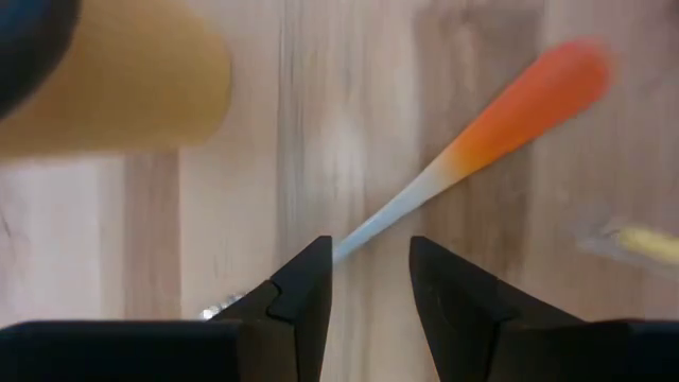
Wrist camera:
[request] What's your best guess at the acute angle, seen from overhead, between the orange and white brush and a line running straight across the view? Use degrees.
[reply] 37
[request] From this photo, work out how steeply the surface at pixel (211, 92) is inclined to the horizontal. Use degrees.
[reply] 87
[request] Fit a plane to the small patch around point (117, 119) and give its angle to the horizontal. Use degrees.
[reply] 83
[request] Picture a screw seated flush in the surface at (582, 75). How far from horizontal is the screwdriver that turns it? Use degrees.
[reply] 79
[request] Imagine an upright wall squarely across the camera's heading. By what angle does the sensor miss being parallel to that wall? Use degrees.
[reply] 74
